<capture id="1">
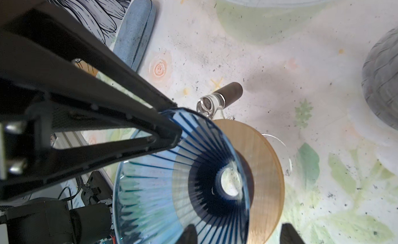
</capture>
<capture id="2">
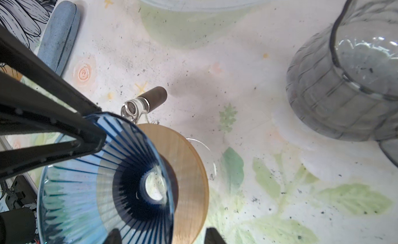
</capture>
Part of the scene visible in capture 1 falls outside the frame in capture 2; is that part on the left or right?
Left

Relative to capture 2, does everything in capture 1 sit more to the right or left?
Right

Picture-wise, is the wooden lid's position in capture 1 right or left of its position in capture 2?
Right

